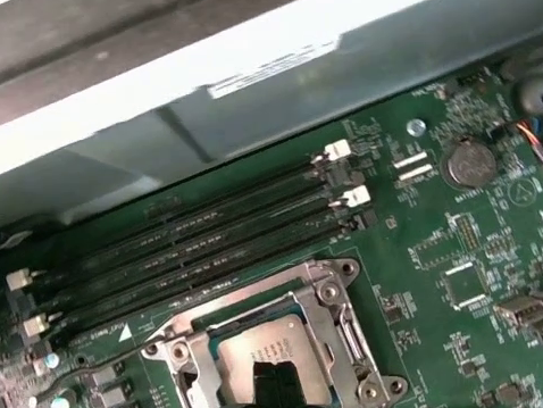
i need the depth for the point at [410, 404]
Approximately 7.9 in.

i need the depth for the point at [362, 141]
Approximately 8.0 in.

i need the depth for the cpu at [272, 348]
Approximately 7.5 in.

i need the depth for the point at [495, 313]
Approximately 8.0 in.

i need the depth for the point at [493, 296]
Approximately 8.0 in.

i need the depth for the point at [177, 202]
Approximately 7.8 in.

